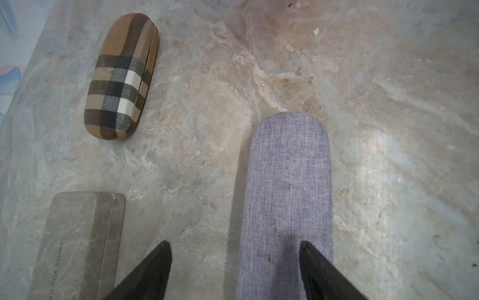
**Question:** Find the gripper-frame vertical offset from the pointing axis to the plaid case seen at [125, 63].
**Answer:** up 8.7 centimeters

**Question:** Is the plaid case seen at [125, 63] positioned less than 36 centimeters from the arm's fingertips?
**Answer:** yes

